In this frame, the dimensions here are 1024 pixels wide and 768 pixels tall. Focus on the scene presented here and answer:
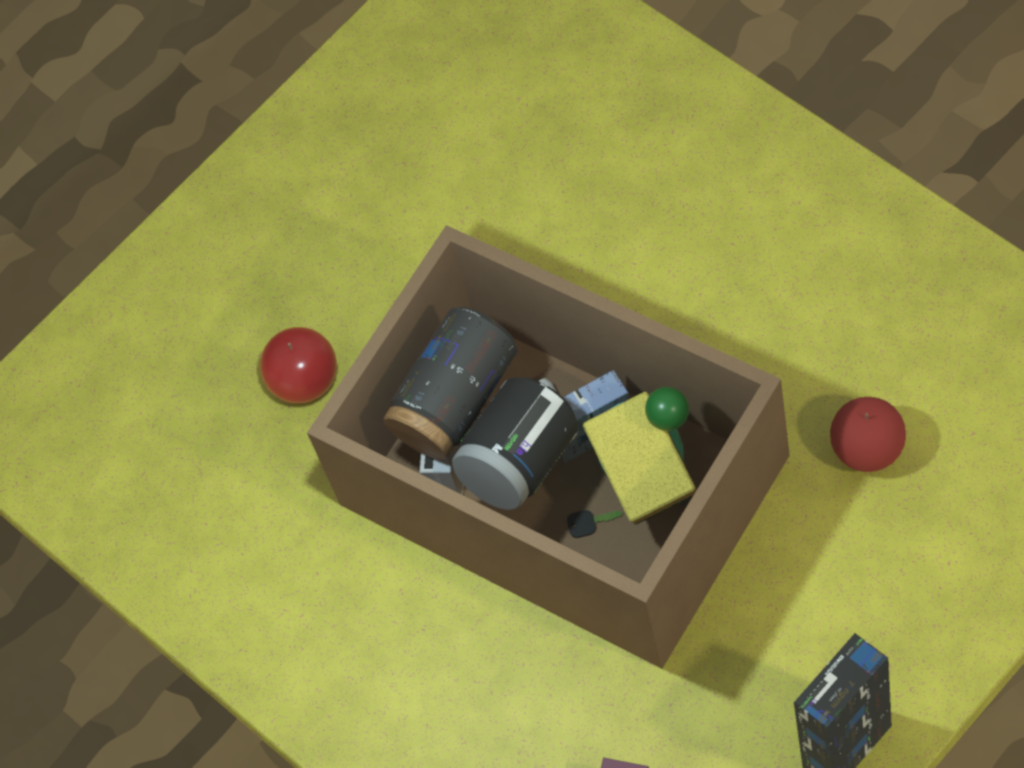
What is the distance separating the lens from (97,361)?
9.682ft

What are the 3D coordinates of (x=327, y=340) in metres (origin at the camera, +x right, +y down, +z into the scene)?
(-0.191, -0.045, 2.868)

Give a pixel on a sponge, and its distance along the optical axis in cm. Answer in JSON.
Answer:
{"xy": [639, 460], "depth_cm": 269.7}

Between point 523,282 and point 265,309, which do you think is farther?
point 265,309

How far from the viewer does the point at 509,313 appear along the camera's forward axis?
9.311 ft

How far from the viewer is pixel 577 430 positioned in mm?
2714

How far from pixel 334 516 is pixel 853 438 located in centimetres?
53.4

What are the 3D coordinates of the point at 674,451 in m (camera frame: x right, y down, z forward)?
(0.158, 0.066, 2.692)

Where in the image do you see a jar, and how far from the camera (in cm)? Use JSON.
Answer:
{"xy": [515, 442], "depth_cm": 265.5}

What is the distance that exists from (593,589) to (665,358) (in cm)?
25.4

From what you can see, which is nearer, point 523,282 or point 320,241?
point 523,282

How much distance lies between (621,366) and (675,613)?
27.7 centimetres

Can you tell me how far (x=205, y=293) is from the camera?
2971 millimetres

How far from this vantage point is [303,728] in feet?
8.949

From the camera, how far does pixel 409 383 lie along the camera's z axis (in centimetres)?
270.9

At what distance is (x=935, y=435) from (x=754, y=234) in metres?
0.300

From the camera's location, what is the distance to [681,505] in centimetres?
277.7

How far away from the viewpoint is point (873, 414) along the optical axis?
272.1 cm
